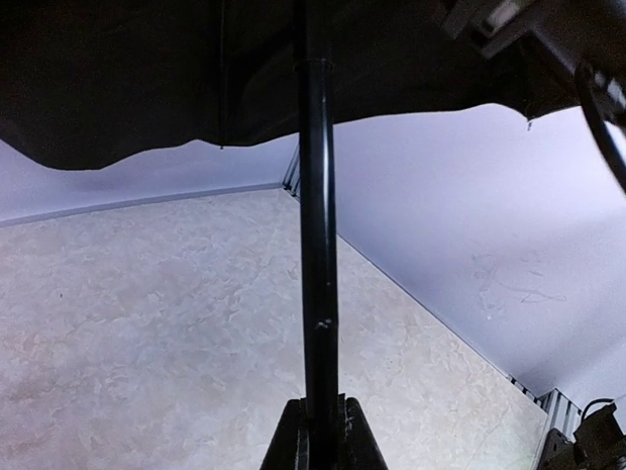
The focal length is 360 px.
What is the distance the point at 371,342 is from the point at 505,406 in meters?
0.244

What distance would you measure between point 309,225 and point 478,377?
54.5cm

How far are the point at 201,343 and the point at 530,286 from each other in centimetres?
53.3

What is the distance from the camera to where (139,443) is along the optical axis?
0.259m

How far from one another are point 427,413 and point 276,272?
0.985 ft

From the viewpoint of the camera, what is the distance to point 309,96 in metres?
0.068

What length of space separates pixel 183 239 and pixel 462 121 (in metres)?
0.514

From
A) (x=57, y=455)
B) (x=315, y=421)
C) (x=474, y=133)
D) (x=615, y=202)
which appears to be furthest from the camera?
(x=474, y=133)

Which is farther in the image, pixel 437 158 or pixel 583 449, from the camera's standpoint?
pixel 437 158

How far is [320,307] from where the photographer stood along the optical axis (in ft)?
0.229

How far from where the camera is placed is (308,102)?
68 millimetres

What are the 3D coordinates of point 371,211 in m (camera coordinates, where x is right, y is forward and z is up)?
(0.122, 0.742, 0.049)

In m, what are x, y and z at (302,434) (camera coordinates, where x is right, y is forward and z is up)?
(-0.002, 0.069, -0.043)

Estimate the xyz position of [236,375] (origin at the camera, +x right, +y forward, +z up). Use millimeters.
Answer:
(-84, 365, -154)

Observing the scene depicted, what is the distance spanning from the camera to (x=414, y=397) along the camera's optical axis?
420 mm

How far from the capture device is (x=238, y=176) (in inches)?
29.25

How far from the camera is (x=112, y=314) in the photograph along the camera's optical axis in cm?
36.3

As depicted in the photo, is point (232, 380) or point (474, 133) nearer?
point (232, 380)

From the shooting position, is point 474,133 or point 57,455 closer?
point 57,455

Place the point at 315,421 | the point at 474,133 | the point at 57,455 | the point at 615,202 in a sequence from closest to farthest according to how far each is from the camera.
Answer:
1. the point at 315,421
2. the point at 57,455
3. the point at 615,202
4. the point at 474,133

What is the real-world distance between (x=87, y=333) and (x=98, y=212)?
0.781 ft

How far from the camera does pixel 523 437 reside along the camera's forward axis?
0.403m

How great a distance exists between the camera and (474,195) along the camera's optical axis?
59.0 cm
